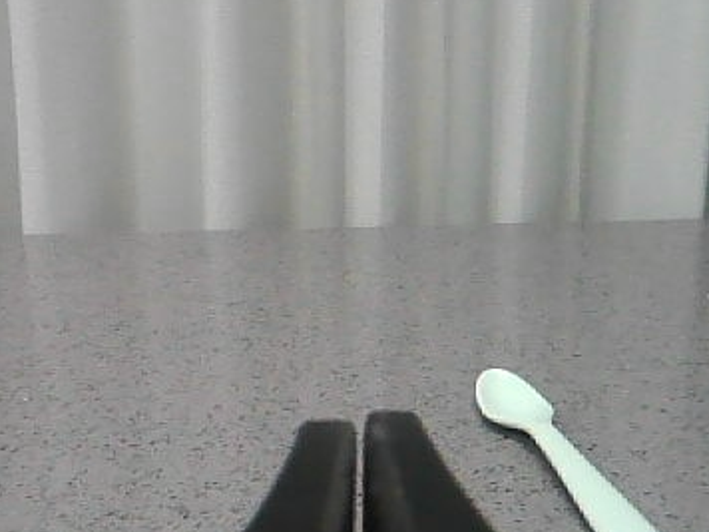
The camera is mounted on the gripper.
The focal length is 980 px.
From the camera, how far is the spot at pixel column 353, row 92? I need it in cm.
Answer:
79.6 cm
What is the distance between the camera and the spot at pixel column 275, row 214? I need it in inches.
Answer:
32.8 in
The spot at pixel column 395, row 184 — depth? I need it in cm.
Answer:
82.2 cm
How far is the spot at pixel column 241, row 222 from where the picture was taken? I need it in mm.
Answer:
814 mm
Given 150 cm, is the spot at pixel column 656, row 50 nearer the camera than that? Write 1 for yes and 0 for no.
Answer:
1
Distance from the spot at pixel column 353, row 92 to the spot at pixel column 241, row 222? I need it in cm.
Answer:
14.1 cm
